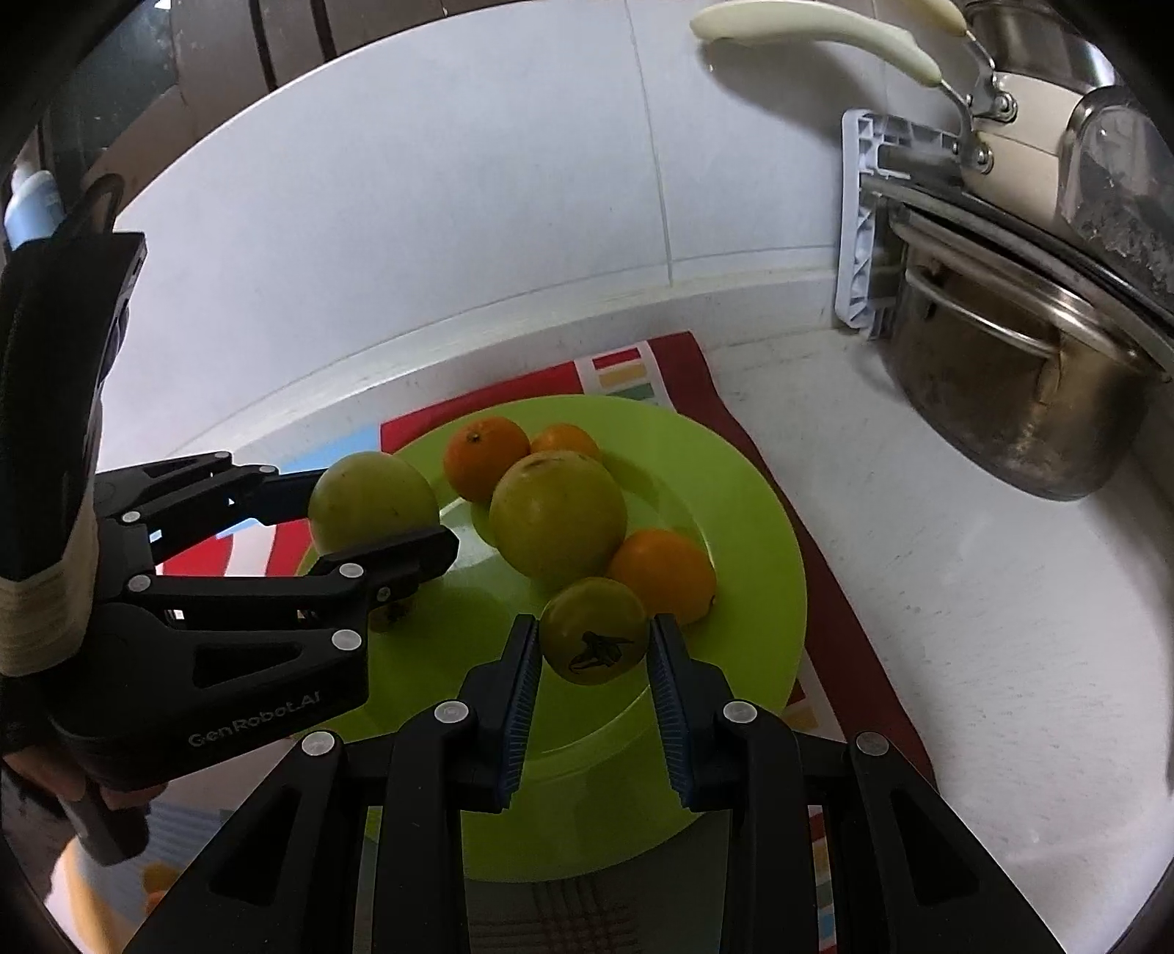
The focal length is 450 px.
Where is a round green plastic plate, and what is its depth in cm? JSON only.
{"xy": [742, 514], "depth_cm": 16.8}
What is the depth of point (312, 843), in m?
0.039
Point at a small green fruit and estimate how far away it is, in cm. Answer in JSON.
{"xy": [595, 630], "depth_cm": 10.6}
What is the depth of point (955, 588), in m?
0.145
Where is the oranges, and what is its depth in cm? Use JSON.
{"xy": [486, 457], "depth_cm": 19.2}
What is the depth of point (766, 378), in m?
0.256
